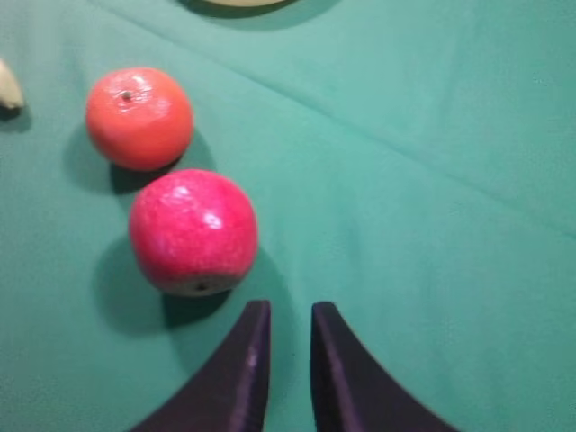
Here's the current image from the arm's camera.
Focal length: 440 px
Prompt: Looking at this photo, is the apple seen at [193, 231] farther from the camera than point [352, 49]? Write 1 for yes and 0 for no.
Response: 0

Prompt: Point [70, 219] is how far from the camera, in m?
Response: 0.333 meters

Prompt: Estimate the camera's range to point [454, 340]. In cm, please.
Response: 28.8 centimeters

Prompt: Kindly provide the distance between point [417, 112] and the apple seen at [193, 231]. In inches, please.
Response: 8.2 inches

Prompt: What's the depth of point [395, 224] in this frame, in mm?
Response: 319 millimeters

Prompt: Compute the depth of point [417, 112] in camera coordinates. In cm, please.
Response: 35.4 centimeters

